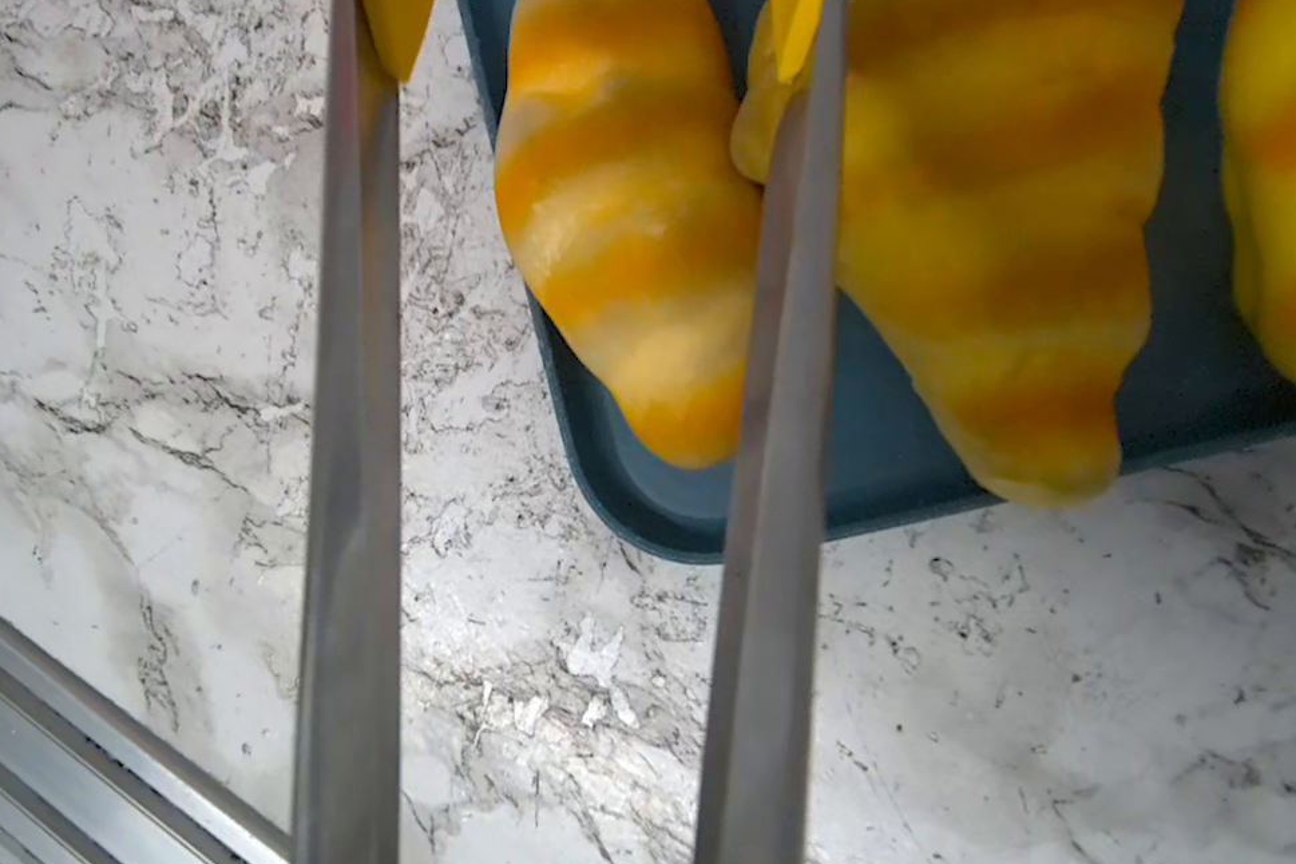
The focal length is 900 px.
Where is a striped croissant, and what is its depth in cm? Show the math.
Location: (625, 205)
Edges: (496, 167), (732, 167)
Size in the image = 732 − 496 = 236 px
Real size ≈ 5.3 cm
Depth = focal length × real size ÷ size in the image = 900 × 5.3 ÷ 236 = 20.2 cm
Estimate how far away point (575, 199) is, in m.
0.199
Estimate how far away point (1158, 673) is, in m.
0.204
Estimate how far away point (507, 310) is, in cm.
25.0
